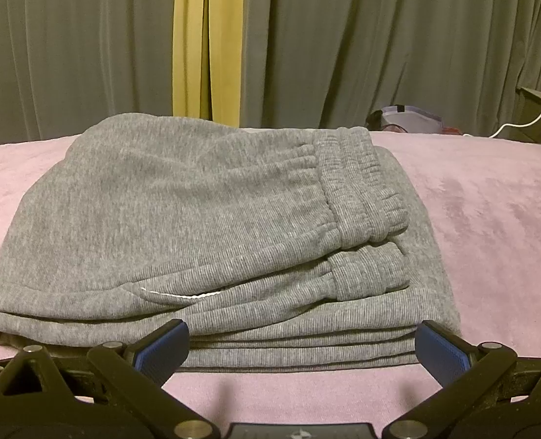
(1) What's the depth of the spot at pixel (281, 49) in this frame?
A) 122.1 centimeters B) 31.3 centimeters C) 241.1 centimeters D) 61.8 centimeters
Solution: A
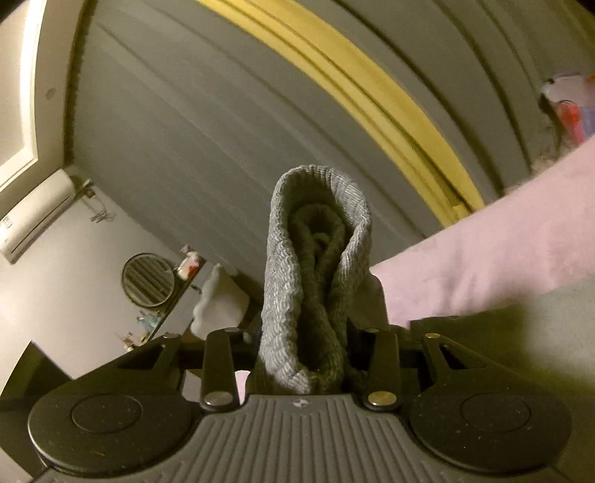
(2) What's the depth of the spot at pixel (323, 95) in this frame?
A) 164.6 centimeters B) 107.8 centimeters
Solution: B
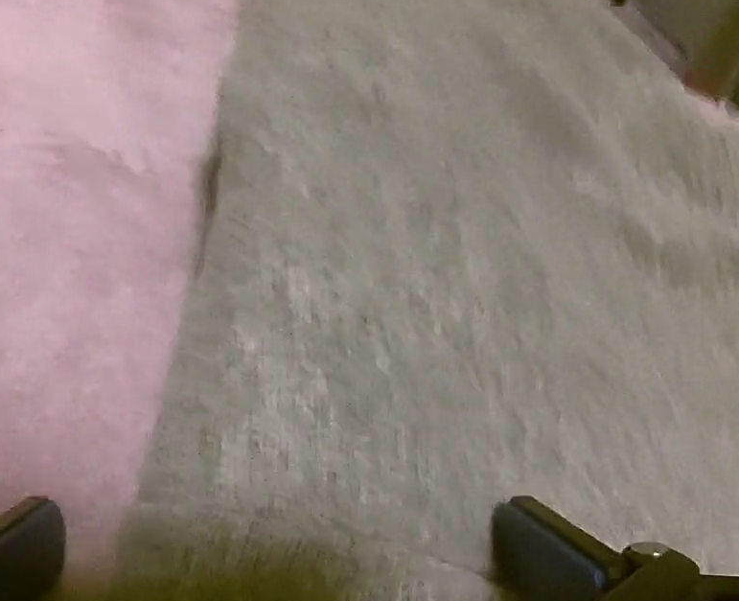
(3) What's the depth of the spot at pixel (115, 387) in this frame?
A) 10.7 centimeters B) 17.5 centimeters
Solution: B
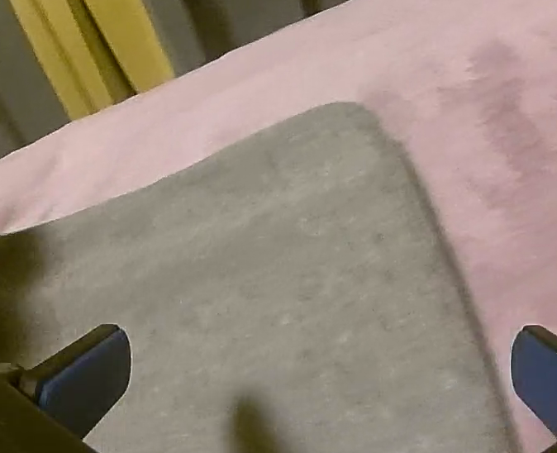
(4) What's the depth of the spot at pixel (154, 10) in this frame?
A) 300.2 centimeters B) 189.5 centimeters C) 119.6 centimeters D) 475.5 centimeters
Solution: C
